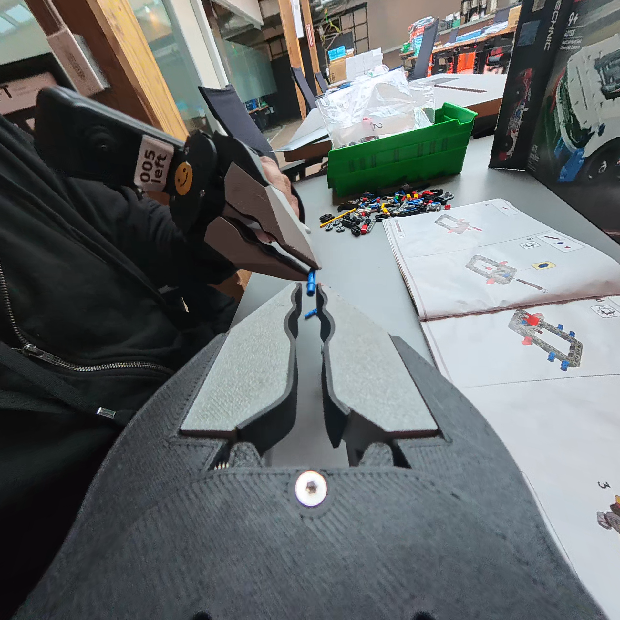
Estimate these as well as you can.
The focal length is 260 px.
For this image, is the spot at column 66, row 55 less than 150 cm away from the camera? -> Yes
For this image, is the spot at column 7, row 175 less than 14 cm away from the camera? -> No
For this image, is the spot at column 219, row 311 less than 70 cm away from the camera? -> Yes
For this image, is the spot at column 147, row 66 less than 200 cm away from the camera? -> Yes
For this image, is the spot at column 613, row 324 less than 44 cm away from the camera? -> Yes
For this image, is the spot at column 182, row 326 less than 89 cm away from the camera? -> Yes
